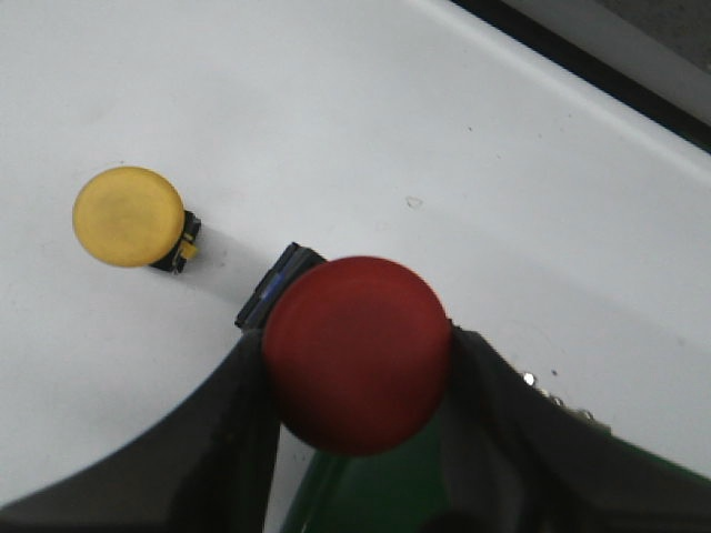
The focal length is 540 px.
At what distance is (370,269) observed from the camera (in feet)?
0.380

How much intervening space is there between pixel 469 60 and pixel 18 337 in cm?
27.6

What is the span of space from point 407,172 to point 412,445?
147mm

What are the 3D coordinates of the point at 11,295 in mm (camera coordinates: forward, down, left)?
(258, 25, 162)

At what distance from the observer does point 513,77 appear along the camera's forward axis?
0.323m

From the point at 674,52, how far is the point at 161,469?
31.0 centimetres

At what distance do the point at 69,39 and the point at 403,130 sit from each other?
178mm

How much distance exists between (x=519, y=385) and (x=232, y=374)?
0.051 meters

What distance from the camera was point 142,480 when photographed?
0.214 feet

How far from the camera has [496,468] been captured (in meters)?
0.088

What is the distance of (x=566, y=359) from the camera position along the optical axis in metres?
0.307

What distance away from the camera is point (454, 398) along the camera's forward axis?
114 mm

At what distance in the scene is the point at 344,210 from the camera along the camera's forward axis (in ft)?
0.963

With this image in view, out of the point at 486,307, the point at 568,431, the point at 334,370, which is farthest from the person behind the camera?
the point at 486,307

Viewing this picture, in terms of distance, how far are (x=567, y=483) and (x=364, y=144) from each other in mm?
249

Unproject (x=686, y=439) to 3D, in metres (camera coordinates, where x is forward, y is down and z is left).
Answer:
(0.314, 0.113, -0.189)

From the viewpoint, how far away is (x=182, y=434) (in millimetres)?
77

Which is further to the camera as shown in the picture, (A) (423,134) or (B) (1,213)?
(A) (423,134)

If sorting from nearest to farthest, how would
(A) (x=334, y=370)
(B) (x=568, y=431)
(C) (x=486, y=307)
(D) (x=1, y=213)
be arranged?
1. (B) (x=568, y=431)
2. (A) (x=334, y=370)
3. (D) (x=1, y=213)
4. (C) (x=486, y=307)

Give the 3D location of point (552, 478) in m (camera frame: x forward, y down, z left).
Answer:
(0.069, 0.030, -0.025)

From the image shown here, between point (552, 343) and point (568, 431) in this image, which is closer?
point (568, 431)

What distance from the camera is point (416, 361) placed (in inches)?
4.35

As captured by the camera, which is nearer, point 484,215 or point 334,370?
point 334,370
